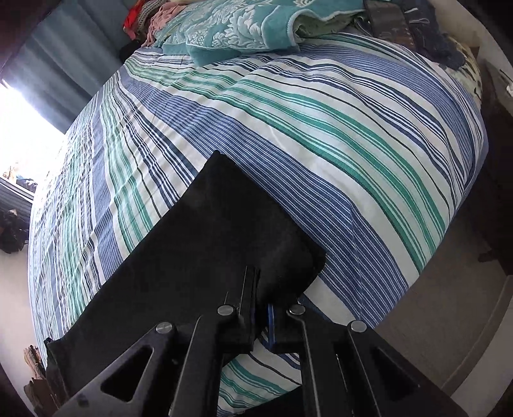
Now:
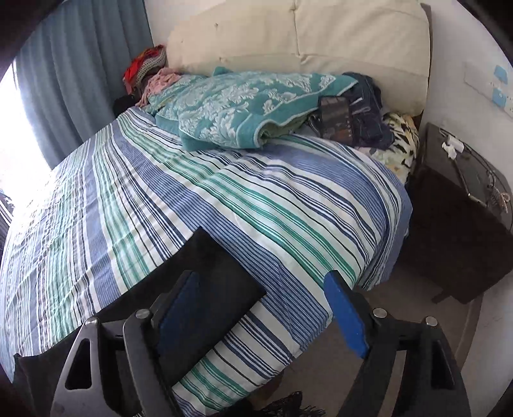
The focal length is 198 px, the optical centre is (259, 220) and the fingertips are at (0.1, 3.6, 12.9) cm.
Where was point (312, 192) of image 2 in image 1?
[385, 99]
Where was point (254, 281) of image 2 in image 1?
[308, 238]
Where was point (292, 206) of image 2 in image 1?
[362, 115]
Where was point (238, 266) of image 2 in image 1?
[280, 211]
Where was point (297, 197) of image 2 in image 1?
[365, 103]
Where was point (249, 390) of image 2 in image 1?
[289, 390]
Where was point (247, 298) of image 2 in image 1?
[299, 266]
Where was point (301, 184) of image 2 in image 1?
[367, 88]
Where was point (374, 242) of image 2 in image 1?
[462, 185]
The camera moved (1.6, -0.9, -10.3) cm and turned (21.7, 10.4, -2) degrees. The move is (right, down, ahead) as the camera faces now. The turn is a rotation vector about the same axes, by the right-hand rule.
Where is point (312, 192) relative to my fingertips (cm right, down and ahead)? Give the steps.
Same point in image 1: (385, 99)
Lens distortion: too large to triangulate
Estimated depth ≈ 29.2 cm
Right of the camera ≈ 8.0 cm
Down from the camera ≈ -4.3 cm
Offset = (right, down, depth) - fingertips = (8.0, -4.3, 29.2) - (0.1, 3.6, 12.9) = (7.9, -7.9, 16.3) cm
Between the fingers? no
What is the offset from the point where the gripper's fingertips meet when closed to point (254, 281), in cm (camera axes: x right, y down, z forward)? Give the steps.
Same point in image 1: (308, 238)
Lens distortion: small
With the camera's turn undone = (308, 238) rotated by (-21.7, -10.4, 2) degrees = (272, 320)
Shift in y = 320 - 281 = 39 px
Pixels from centre = 320 - 220 = 100 px
Depth = (focal length × move down - pixels from centre × move ahead) / shift = (198 × (-0.9) - 100 × (-10.3)) / 39 = (-178.2 - (-1030)) / 39 = 851.8 / 39 = 21.8 cm
Right of the camera = (x - centre x) × depth / focal length = (254 - 259) × 21.8 / 198 = -0.6 cm
Down from the camera = (y - centre y) × depth / focal length = (281 - 220) × 21.8 / 198 = 6.7 cm
Offset = (right, down, depth) - fingertips = (-0.6, 6.7, 21.8) - (0.1, 3.6, 12.9) = (-0.7, 3.1, 8.9) cm
Between the fingers? no
